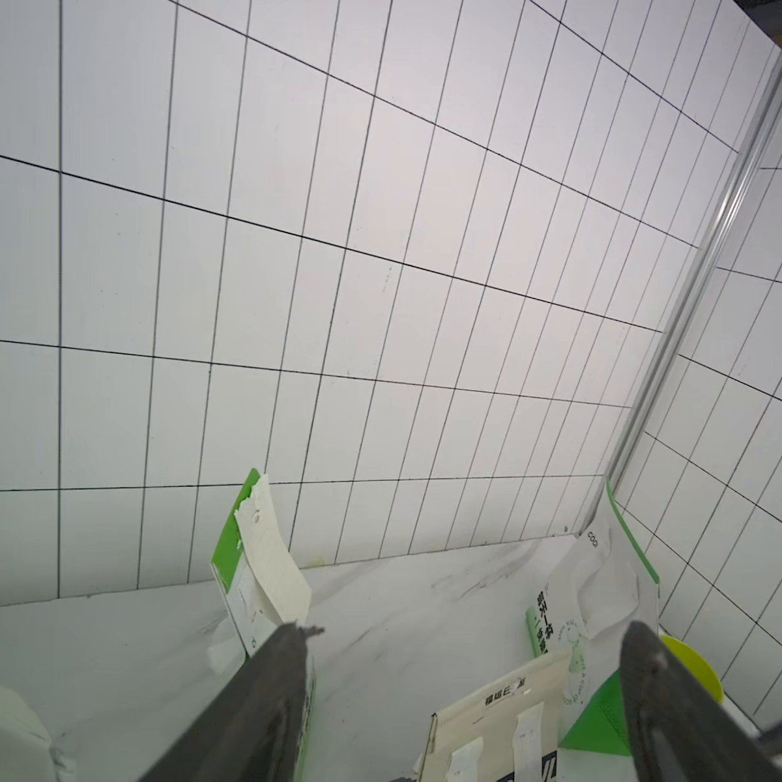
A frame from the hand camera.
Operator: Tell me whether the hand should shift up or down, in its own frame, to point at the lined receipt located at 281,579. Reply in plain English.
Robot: The gripper should go down.
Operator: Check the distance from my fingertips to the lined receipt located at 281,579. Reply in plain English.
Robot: 14.9 in.
